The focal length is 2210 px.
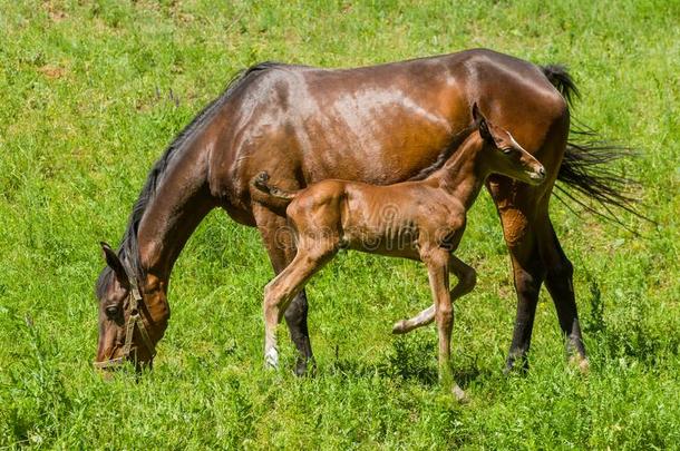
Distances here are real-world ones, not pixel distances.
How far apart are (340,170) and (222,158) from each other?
848mm

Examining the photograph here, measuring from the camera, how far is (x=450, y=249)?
48.2 feet

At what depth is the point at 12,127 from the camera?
2397 centimetres

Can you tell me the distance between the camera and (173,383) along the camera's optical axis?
14227 millimetres

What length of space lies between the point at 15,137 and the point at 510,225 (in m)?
8.63

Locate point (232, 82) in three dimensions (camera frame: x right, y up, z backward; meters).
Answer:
(-0.81, 1.07, -16.62)

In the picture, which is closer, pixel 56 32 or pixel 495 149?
pixel 495 149

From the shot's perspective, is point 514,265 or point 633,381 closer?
point 633,381

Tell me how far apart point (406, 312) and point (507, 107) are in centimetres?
383

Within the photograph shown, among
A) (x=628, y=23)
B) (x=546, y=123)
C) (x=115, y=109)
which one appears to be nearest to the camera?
(x=546, y=123)

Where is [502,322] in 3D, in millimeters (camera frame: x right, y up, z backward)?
(1392, -832, -19000)

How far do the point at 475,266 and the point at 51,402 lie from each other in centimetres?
890

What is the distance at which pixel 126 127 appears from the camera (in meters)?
23.9

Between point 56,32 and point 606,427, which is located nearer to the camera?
point 606,427

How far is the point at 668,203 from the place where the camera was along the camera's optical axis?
72.7ft

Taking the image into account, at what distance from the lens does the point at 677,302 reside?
778 inches

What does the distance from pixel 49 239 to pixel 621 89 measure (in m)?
7.80

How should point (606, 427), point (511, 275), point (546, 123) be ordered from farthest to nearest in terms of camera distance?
point (511, 275) > point (546, 123) > point (606, 427)

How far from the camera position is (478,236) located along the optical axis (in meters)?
21.5

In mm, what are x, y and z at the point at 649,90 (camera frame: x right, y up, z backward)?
(3552, 1549, -25422)

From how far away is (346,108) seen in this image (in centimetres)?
1595

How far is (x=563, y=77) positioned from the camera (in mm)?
17469

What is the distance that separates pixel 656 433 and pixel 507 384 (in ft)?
5.81
